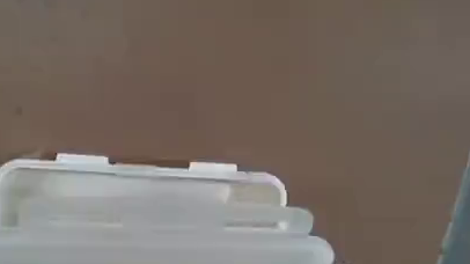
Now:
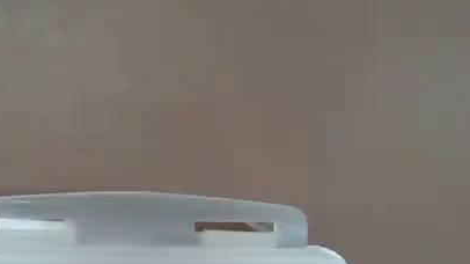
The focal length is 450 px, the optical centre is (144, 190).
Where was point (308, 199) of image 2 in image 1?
[268, 145]
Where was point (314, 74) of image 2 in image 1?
[273, 52]
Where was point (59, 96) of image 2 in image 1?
[86, 70]
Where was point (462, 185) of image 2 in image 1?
[380, 135]
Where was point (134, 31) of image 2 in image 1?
[141, 21]
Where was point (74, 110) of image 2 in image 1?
[97, 80]
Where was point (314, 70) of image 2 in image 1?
[273, 49]
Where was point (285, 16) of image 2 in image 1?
[252, 9]
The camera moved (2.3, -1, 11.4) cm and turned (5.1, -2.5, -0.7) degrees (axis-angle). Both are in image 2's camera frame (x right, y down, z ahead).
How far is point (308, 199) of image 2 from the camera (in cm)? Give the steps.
Same point in image 1: (268, 145)
Lens distortion: small
Without the rotation = (268, 145) rotated by (-5.1, 2.5, 0.7) degrees = (289, 187)
Parallax in x = 289 - 308 = -19 px
Pixels from centre = 289 - 144 = 145 px
Depth = (focal length * move right - pixels from centre * move ahead) / parallax = (450 * 2.3 - 145 * 11.4) / (-19) = (1035 - 1653) / (-19) = -618 / (-19) = 32.5 cm
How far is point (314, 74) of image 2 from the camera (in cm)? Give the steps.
Same point in image 1: (273, 52)
Lens distortion: small
Without the rotation = (273, 52) rotated by (-5.1, 2.5, 0.7) degrees = (293, 95)
Parallax in x = 293 - 314 = -21 px
Pixels from centre = 293 - 144 = 149 px
Depth = (focal length * move right - pixels from centre * move ahead) / parallax = (450 * 2.3 - 149 * 11.4) / (-21) = (1035 - 1698.6) / (-21) = -663.6 / (-21) = 31.6 cm
